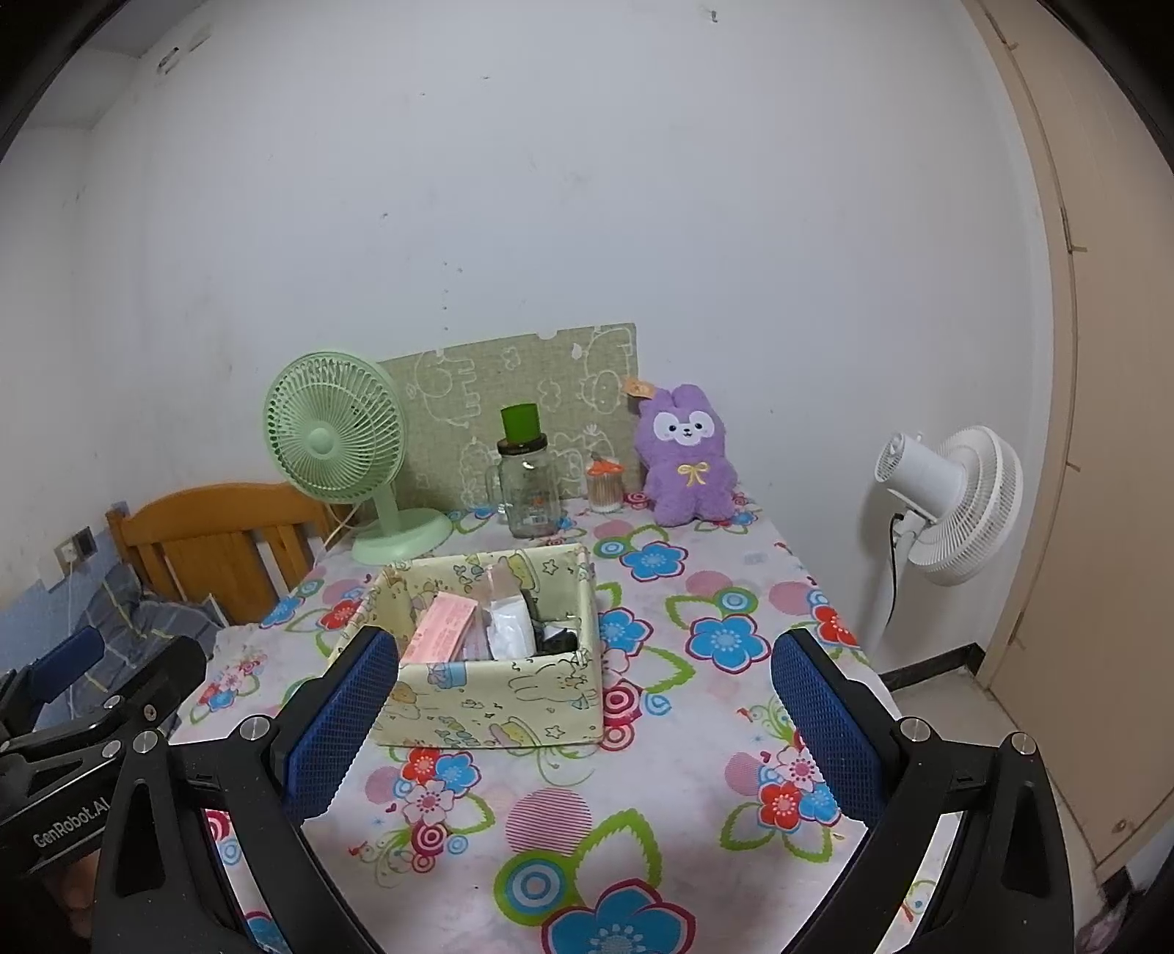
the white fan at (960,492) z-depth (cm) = 54.9
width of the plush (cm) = 12.0
